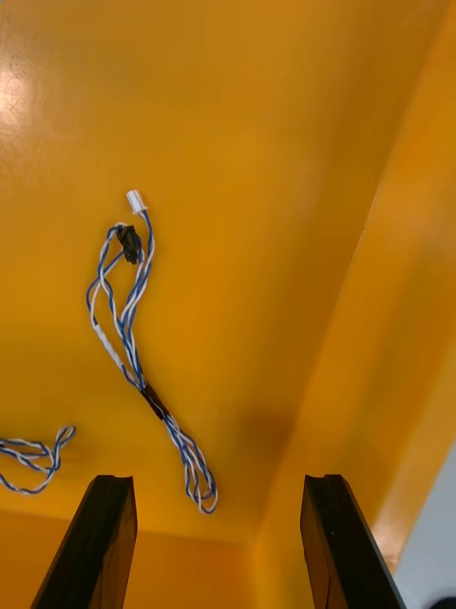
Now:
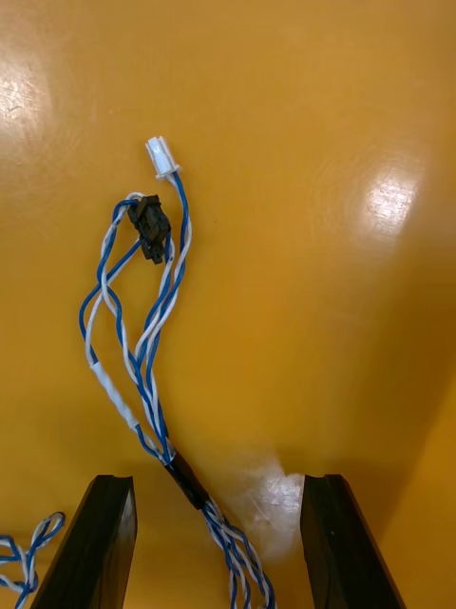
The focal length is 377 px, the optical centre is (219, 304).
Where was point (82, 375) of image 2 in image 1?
[87, 333]
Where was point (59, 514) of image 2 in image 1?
[72, 426]
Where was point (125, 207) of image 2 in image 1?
[114, 231]
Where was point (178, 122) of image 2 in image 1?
[145, 180]
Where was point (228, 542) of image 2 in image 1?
[182, 444]
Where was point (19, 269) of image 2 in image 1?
[49, 267]
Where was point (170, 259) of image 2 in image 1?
[142, 261]
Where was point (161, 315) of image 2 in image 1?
[136, 295]
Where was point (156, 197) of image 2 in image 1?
[132, 226]
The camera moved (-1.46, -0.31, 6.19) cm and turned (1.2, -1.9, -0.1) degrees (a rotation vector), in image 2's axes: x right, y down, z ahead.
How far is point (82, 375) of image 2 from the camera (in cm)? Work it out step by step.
Same point in image 1: (87, 333)
Lens distortion: small
Without the rotation = (87, 333) rotated by (-1.2, 1.9, 0.1) degrees = (101, 340)
Parallax in y = 340 - 375 = -35 px
Pixels from centre = 340 - 304 = 36 px
Depth = (focal length * move down - pixels from centre * move ahead) / parallax = (377 * (-0.31) - 36 * 6.19) / (-35) = (-116.87 - 222.84) / (-35) = -339.71 / (-35) = 9.7 cm
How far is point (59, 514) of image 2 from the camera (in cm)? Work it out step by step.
Same point in image 1: (72, 426)
Lens distortion: small
Without the rotation = (72, 426) rotated by (-1.2, 1.9, 0.1) degrees = (85, 433)
Parallax in y = 433 - 514 = -81 px
Pixels from centre = 433 - 304 = 129 px
Depth = (focal length * move down - pixels from centre * move ahead) / parallax = (377 * (-0.31) - 129 * 6.19) / (-81) = (-116.87 - 798.51) / (-81) = -915.38 / (-81) = 11.3 cm
